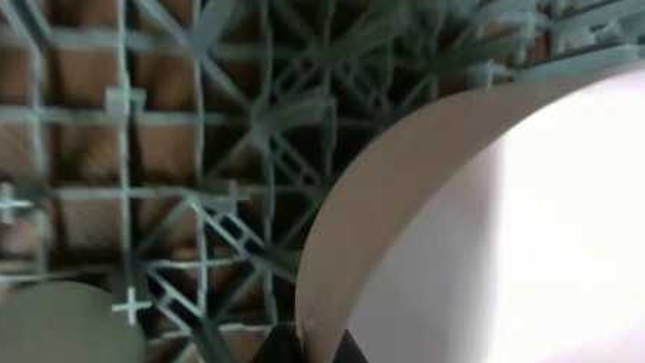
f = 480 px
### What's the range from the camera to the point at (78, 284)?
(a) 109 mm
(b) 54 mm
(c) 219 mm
c

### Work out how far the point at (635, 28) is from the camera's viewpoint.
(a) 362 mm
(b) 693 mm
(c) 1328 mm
a

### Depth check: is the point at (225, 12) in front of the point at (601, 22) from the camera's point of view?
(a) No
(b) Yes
b

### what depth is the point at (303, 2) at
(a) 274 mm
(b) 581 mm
a

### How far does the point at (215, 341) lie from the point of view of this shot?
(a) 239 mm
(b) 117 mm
a

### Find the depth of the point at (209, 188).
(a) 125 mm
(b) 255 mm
b

